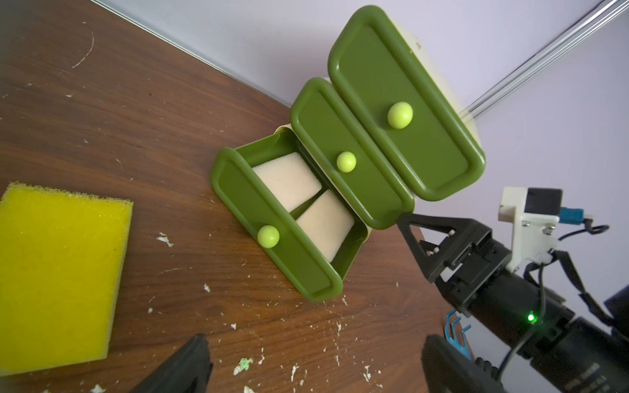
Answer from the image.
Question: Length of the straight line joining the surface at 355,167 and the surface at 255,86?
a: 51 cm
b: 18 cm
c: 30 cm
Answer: c

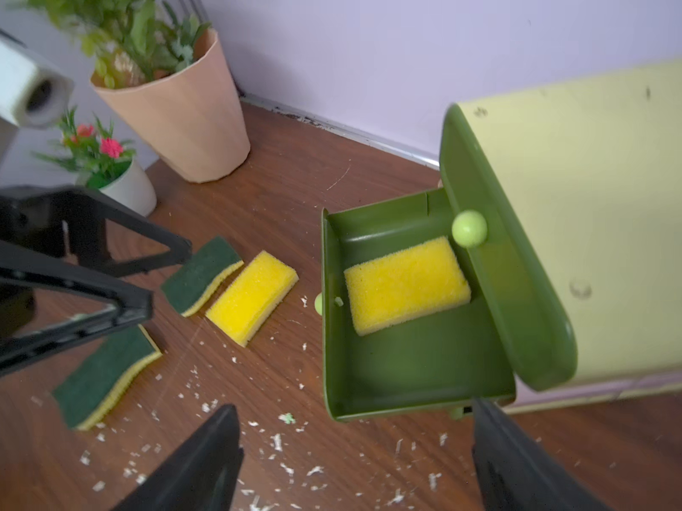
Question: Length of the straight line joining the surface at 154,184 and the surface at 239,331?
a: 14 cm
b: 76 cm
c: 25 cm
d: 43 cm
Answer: d

